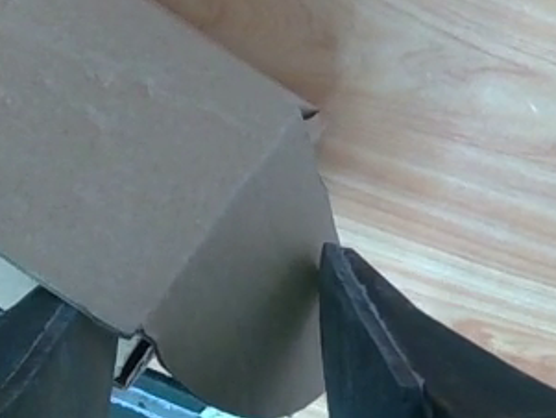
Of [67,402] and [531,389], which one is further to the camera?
[67,402]

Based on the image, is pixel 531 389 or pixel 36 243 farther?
pixel 36 243

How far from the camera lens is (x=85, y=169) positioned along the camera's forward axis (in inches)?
4.79

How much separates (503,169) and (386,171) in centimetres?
4.8

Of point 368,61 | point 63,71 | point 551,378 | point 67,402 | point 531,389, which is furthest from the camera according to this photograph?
point 551,378

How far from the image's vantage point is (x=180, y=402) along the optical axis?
0.380 meters

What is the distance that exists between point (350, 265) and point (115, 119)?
4.5cm

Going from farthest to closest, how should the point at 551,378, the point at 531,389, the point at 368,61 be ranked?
the point at 551,378 → the point at 368,61 → the point at 531,389

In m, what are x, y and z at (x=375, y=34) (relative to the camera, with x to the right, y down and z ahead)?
(0.040, -0.073, 0.330)

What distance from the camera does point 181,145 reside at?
0.126 meters

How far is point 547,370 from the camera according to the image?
0.357 m

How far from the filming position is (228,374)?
145 mm

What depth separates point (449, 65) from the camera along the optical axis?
330 millimetres

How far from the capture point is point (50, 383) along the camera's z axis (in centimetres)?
9.5

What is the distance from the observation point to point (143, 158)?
124 millimetres

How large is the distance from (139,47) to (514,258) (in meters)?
0.254

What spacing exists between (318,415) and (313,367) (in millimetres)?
212

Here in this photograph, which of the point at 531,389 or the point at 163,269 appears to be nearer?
the point at 531,389

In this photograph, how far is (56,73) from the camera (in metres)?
0.125

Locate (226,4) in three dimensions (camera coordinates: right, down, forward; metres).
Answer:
(-0.022, -0.087, 0.333)

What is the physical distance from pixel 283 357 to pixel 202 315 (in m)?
0.036

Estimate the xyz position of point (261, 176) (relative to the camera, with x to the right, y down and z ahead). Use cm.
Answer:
(-0.3, -0.5, 12.8)

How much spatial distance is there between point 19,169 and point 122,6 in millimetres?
33
